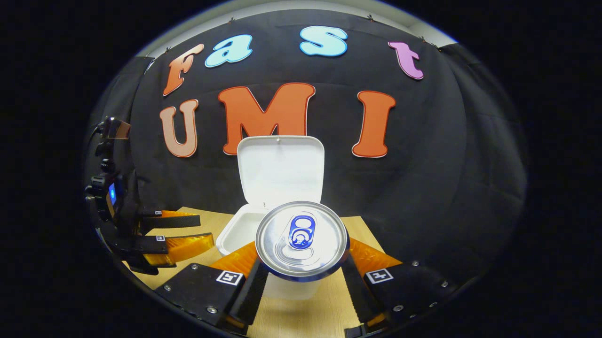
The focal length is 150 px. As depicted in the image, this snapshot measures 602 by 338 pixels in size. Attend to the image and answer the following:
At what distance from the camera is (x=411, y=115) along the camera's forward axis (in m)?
0.43

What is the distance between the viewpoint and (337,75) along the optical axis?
39.3 centimetres

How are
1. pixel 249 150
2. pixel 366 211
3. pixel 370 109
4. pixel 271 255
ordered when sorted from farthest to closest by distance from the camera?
pixel 366 211, pixel 370 109, pixel 249 150, pixel 271 255

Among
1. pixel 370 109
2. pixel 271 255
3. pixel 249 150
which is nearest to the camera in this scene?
pixel 271 255

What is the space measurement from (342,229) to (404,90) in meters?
0.60

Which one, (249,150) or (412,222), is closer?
(249,150)

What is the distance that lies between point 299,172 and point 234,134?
339 mm

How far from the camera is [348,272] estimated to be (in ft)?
0.27

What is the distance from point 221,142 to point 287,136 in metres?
0.36

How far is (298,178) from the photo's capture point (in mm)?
328

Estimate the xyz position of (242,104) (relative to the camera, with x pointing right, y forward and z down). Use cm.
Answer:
(-20.3, 44.3, -26.9)

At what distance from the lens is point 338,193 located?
62.3cm

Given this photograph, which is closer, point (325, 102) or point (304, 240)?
point (304, 240)

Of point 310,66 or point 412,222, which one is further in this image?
point 412,222

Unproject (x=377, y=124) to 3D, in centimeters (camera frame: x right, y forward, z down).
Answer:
(27.0, 46.4, -19.8)

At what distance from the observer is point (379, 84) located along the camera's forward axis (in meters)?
0.39

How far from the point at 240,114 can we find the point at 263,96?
0.361 feet

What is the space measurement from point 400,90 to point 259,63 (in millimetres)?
517

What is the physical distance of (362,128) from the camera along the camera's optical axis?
0.48m

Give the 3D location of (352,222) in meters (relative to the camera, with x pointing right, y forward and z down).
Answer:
(0.244, 0.665, 0.275)

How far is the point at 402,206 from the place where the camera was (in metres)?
0.58

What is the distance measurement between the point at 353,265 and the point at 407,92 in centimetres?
63.3

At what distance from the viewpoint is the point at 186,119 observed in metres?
0.46
